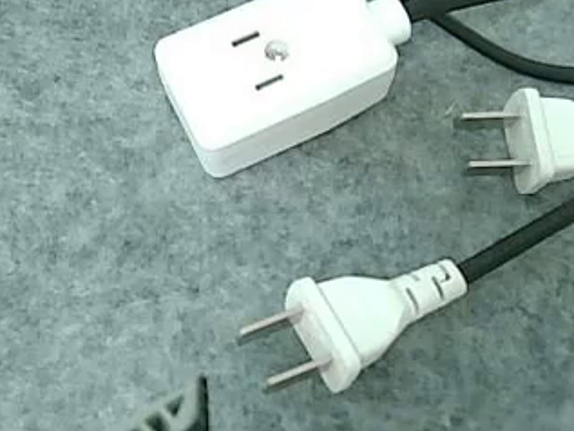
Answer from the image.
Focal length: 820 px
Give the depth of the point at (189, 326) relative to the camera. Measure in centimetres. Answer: 15.8 cm
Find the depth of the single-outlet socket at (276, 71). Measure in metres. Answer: 0.161 m
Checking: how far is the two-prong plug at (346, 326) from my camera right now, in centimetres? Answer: 15.2 cm
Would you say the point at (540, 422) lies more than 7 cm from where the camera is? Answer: Yep
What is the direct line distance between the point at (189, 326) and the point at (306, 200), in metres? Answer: 0.035 m
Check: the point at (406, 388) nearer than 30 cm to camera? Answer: Yep
